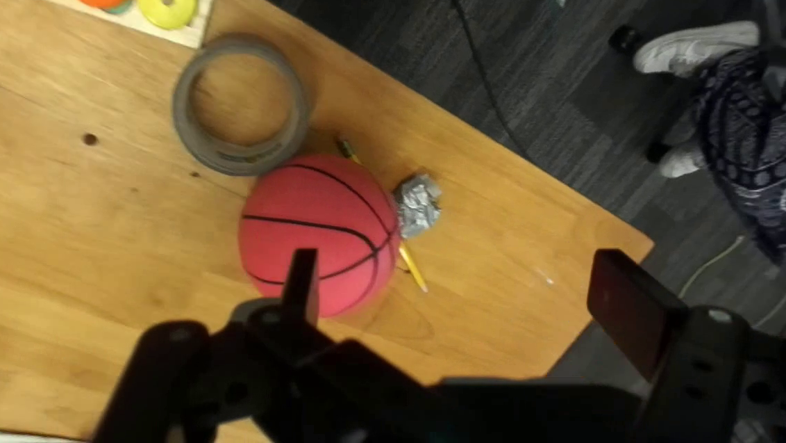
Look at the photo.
Ignore everything else; how wide is the tape roll at column 233, row 158?
[A] 5.0 inches [B] 3.5 inches
=> B
Between the basketball at column 319, row 205 and the tape roll at column 233, row 158, how far is it?
[A] 1.6 inches [B] 0.8 inches [C] 3.3 inches [D] 0.4 inches
=> C
What depth would a depth sensor at the camera report for the basketball?
[A] 8.3 inches [B] 20.6 inches [C] 13.1 inches
=> C
